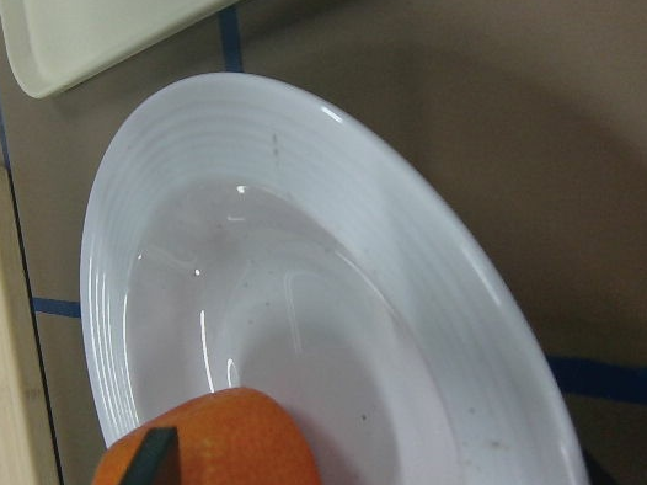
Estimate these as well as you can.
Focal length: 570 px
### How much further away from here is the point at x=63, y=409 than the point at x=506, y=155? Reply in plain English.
Looks like 21.9 centimetres.

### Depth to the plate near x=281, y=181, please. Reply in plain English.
The plate near x=281, y=181 sits about 15.7 centimetres away.

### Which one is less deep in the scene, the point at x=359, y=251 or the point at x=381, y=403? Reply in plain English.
The point at x=359, y=251, by the look of it.

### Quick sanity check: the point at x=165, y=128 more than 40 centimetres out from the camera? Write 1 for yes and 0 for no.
0

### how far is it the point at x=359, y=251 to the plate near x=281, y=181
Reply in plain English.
Roughly 3.5 centimetres.

